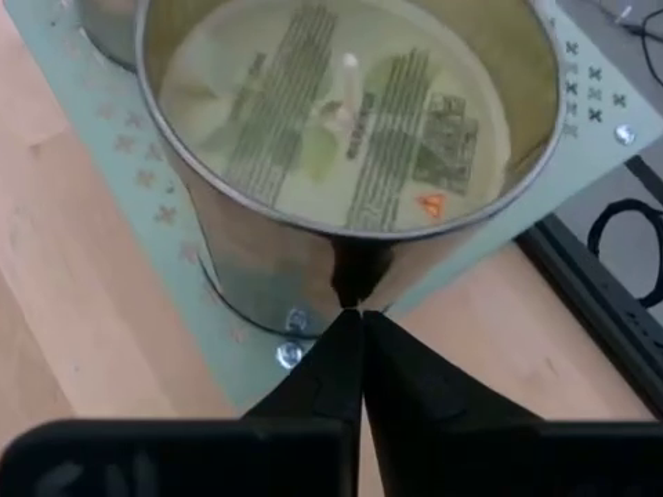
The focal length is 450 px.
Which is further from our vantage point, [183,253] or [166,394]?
[166,394]

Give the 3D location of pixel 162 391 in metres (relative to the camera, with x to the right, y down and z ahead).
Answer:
(-0.100, 0.085, 0.259)

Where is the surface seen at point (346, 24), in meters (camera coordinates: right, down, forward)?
(0.004, -0.060, 0.120)

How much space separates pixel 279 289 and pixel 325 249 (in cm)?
3.0

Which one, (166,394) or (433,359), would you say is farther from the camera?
(166,394)

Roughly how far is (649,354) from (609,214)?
1.079 m

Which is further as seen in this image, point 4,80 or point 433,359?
point 4,80

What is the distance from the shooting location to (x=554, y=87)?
0.098 m

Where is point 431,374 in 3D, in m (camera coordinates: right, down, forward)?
(0.016, 0.020, 0.071)

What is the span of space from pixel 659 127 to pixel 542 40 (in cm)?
13.8

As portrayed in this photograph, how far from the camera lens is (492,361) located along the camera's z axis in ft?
0.970

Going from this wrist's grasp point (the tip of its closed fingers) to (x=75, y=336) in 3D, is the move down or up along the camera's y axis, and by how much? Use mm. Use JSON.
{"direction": "down", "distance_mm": 34}

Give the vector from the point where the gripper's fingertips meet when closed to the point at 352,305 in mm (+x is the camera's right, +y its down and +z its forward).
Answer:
(-1, -5, 3)

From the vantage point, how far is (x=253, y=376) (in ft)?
0.457

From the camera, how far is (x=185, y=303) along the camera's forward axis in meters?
0.144

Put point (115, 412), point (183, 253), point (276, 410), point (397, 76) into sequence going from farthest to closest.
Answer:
point (115, 412), point (183, 253), point (397, 76), point (276, 410)

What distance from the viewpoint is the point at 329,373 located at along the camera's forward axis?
71 mm

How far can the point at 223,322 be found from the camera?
0.470ft

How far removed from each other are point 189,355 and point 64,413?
7.6 cm

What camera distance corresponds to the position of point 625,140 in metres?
0.194

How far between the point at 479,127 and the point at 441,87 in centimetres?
1.5

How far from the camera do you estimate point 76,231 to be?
11.01 inches

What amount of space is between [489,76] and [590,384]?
262 mm

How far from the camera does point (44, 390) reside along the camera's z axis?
24.9 cm

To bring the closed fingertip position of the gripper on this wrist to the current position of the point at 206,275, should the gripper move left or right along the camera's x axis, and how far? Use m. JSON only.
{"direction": "left", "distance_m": 0.048}

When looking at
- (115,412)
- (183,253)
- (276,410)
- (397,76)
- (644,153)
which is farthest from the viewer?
(644,153)

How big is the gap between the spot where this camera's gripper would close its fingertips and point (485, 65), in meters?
0.074
